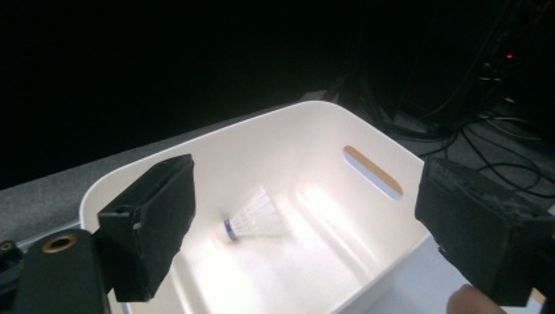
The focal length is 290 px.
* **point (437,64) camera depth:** 122.8 cm
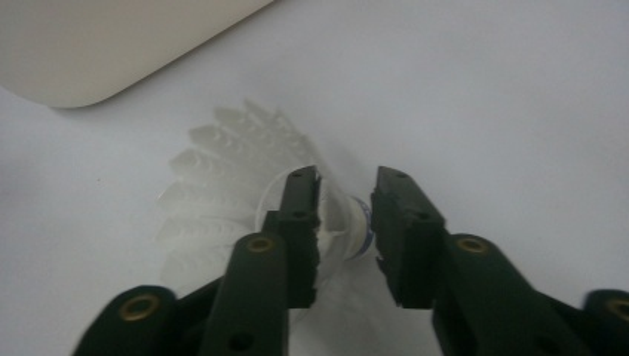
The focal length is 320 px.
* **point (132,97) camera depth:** 16.9 cm
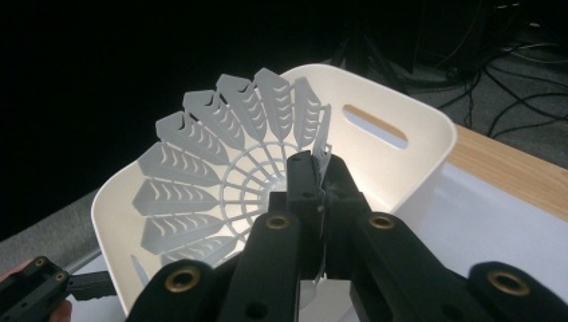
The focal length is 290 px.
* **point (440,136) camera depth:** 23.7 cm
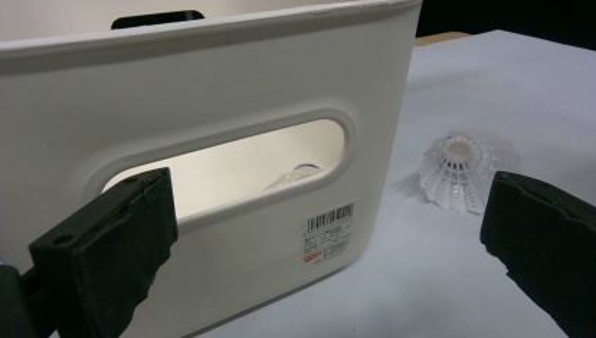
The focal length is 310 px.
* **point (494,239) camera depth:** 8.2 cm
